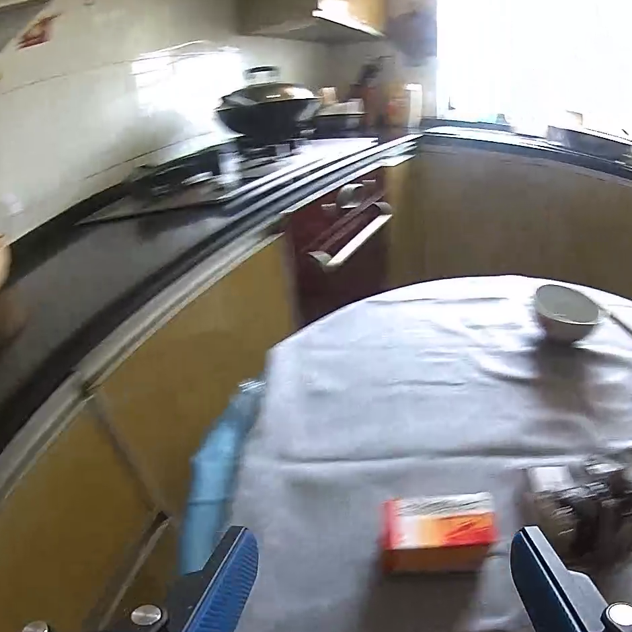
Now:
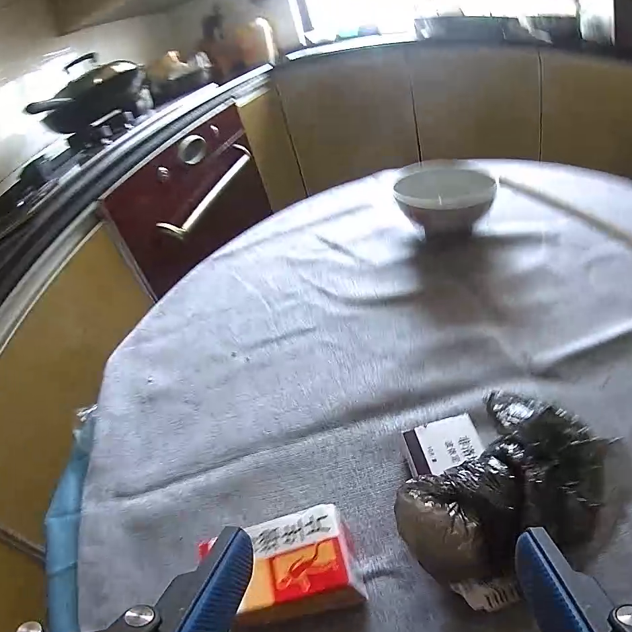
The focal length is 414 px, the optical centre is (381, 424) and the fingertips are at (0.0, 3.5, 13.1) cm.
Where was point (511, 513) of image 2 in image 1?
[594, 521]
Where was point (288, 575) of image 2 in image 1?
[456, 530]
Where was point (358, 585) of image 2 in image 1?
[483, 556]
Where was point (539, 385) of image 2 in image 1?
[609, 462]
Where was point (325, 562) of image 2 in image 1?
[483, 526]
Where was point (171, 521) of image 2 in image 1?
[333, 488]
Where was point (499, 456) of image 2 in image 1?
[589, 489]
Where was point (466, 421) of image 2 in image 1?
[565, 470]
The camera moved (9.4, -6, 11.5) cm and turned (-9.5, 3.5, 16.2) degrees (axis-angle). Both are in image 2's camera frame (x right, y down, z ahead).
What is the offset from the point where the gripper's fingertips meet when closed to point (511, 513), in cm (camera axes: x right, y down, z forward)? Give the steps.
Same point in image 1: (594, 521)
Lens distortion: noticeable, but triangulation still works here
With the camera's turn undone = (594, 521) rotated by (9.5, -3.5, -16.2) degrees = (569, 393)
Parallax in y = 393 - 513 = -120 px
Pixels from centre = 393 - 424 = -31 px
Depth = (focal length × move down - pixels from centre × move ahead) / parallax = (414 × (-6) - (-31) × 11.5) / (-120) = (-2484 - (-356.5)) / (-120) = -2127.5 / (-120) = 17.7 cm
Right of the camera ≈ 5.9 cm
Down from the camera ≈ 4.0 cm
Offset = (right, down, depth) - fingertips = (5.9, 4.0, 17.7) - (0.0, 3.5, 13.1) = (5.9, 0.5, 4.6) cm
Between the fingers? no
